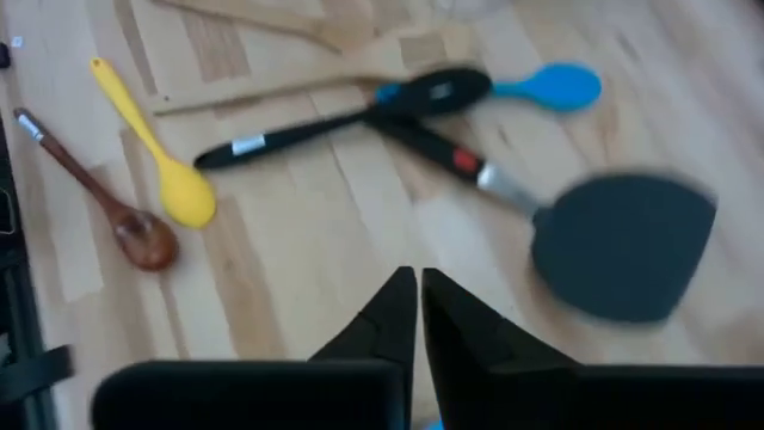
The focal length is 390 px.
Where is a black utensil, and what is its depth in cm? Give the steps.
Position in the image: (449, 88)
Endpoints: (211, 150), (491, 80)
Size in pixels = √((491 − 211)² + (150 − 80)²) = 289 px
Real size ≈ 24.7 cm
Distance from the camera = focal length × real size / size in pixels = 390 × 24.7 / 289 = 33.3 cm
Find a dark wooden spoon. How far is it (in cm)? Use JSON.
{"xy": [147, 240], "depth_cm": 31.7}
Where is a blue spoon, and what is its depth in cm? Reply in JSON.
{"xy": [564, 87], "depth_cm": 34.6}
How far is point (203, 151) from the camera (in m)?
0.352
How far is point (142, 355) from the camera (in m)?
0.308
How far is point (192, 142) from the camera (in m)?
0.354
